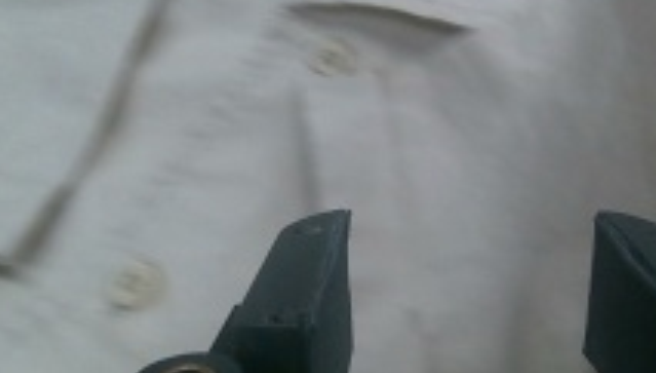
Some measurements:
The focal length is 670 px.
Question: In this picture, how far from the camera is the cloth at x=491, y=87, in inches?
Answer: 6.9 inches

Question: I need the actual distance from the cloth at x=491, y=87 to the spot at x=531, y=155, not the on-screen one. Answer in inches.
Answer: 1.0 inches

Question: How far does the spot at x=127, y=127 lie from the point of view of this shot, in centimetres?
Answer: 18.5 centimetres

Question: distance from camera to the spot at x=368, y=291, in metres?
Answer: 0.150 metres

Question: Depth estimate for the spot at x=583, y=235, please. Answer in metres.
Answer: 0.146 metres

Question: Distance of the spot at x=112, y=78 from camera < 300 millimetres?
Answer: yes

